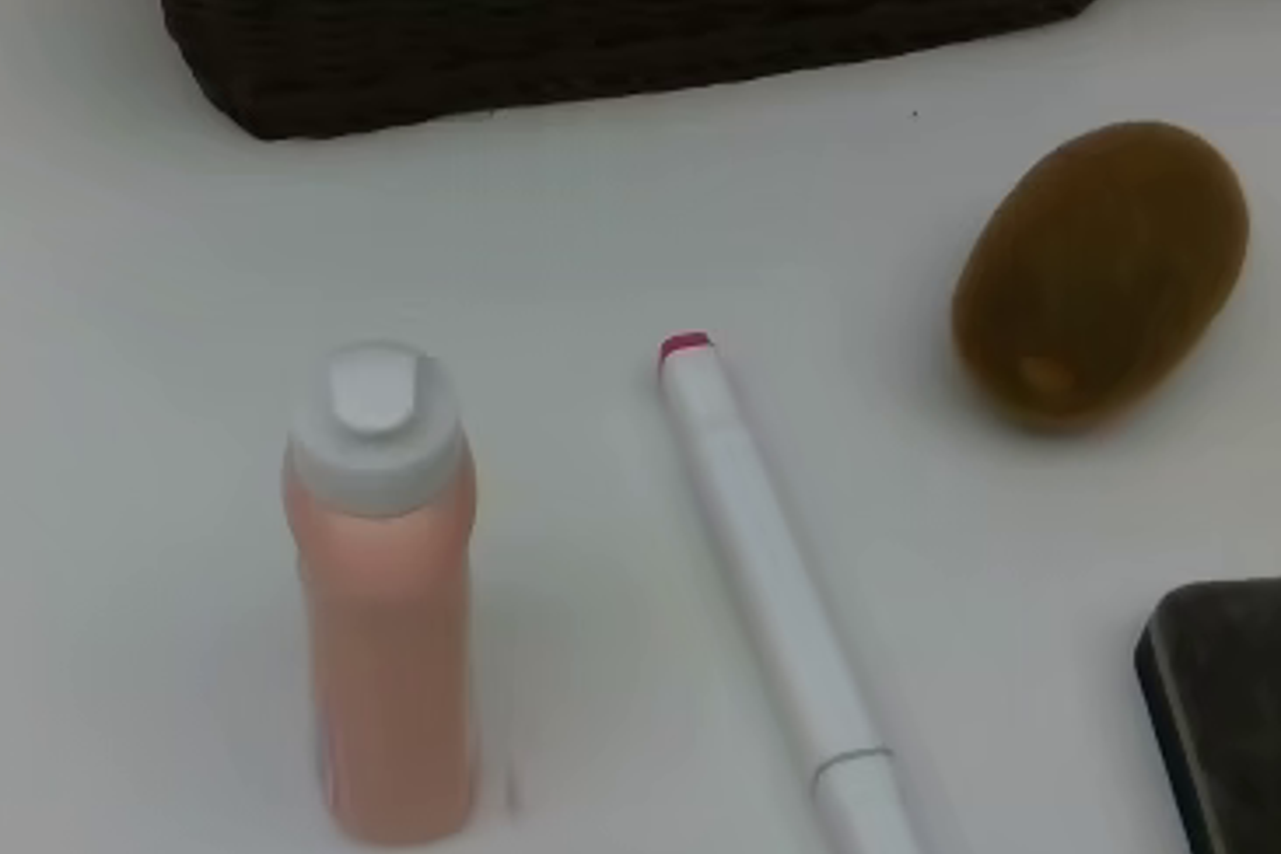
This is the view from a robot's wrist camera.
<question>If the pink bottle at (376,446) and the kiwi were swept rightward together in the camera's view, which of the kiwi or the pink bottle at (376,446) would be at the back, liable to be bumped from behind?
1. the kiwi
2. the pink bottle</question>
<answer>2.</answer>
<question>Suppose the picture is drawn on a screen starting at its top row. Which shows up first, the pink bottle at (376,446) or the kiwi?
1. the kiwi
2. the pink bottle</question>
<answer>1.</answer>
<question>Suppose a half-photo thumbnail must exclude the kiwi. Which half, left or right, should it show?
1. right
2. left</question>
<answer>2.</answer>
